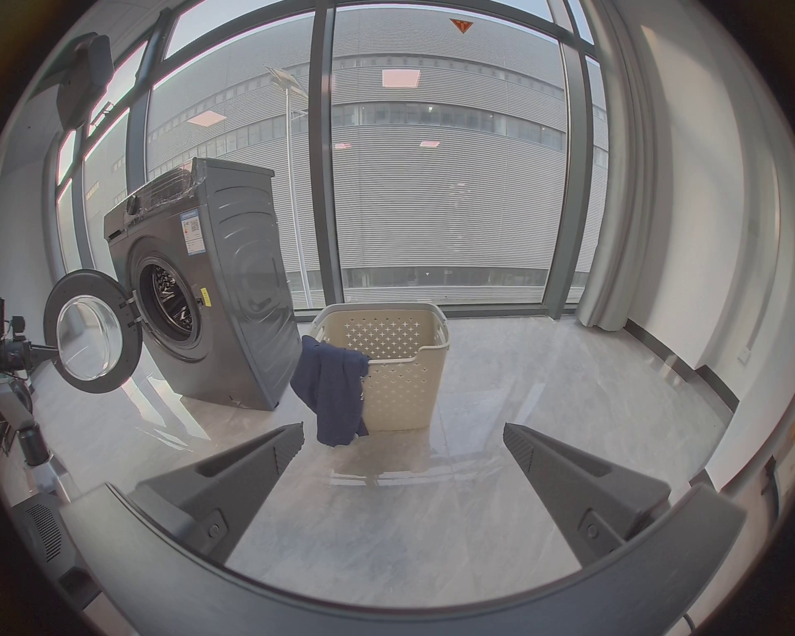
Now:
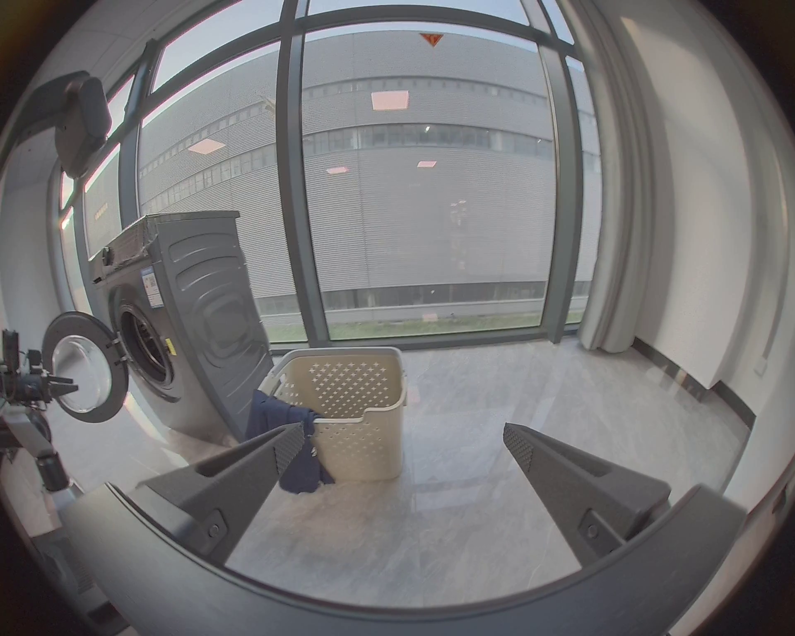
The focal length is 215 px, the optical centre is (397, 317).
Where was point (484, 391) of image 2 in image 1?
[496, 355]
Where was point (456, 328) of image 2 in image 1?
[466, 301]
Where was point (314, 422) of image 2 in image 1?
[368, 364]
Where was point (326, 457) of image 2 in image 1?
[367, 405]
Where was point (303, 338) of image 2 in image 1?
[318, 305]
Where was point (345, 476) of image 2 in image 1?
[378, 427]
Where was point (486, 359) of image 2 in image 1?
[494, 329]
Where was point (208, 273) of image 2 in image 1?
[246, 226]
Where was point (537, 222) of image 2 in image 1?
[545, 206]
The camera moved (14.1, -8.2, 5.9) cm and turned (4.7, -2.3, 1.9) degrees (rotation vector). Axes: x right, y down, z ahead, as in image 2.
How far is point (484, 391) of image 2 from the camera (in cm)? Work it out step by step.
Match in image 1: (496, 355)
Lens distortion: small
With the camera's turn undone = (496, 355) rotated by (-4.7, 2.3, -1.9) degrees = (510, 371)
Shift in x = 510 - 484 = 26 px
Pixels from centre = 510 - 397 = 113 px
Depth = (focal length × move right - pixels from centre × move ahead) / shift = (215 × 14.1 - 113 × 5.9) / 26 = (3031.5 - 666.7) / 26 = 2364.8 / 26 = 91.0 cm
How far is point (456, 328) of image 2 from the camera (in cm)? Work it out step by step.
Match in image 1: (466, 301)
Lens distortion: small
With the camera's turn undone = (466, 301) rotated by (-4.7, 2.3, -1.9) degrees = (475, 316)
Shift in x = 475 - 456 = 19 px
Pixels from centre = 475 - 397 = 78 px
Depth = (focal length × move right - pixels from centre × move ahead) / shift = (215 × 14.1 - 78 × 5.9) / 19 = (3031.5 - 460.2) / 19 = 2571.3 / 19 = 135.3 cm
